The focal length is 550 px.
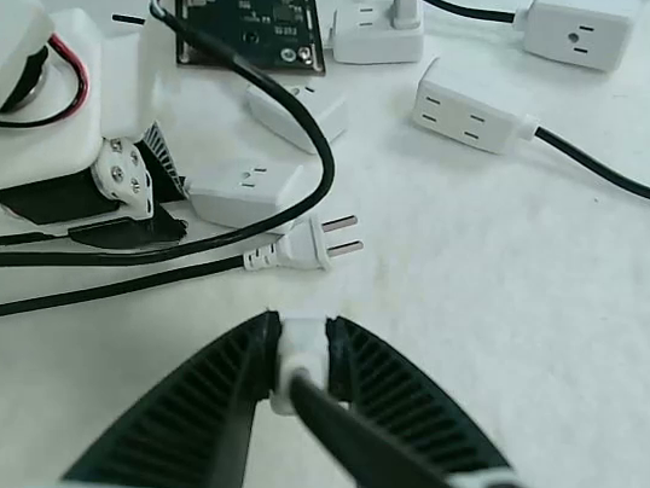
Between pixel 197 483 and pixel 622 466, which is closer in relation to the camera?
pixel 197 483

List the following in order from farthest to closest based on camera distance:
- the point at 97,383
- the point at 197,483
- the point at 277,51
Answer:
the point at 277,51 → the point at 97,383 → the point at 197,483

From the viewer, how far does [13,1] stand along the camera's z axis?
0.14 meters

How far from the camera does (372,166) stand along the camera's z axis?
0.841 feet

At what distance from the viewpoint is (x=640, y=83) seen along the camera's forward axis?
260mm

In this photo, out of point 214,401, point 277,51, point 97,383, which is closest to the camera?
point 214,401

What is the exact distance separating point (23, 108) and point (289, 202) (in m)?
0.11

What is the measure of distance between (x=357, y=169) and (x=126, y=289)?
0.12 metres

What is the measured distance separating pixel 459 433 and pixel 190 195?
0.17 m

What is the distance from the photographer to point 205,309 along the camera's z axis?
23.0 centimetres

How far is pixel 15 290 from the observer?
245 millimetres

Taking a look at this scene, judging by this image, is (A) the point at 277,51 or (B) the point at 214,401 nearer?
(B) the point at 214,401

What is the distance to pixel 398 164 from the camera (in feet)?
0.84

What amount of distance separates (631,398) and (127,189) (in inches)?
7.30

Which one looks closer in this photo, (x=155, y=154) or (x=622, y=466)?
(x=622, y=466)

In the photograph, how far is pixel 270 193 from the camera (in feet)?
0.75

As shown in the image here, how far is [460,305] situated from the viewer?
0.22m

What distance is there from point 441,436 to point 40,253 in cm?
22.2

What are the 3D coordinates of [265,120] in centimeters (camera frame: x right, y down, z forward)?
(-3.0, -6.2, 27.3)

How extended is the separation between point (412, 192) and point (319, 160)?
0.157ft

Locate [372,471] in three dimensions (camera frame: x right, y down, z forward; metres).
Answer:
(0.007, 0.032, 0.076)

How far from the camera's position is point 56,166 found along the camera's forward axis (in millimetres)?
161

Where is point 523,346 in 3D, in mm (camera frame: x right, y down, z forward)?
(74, 38, 207)
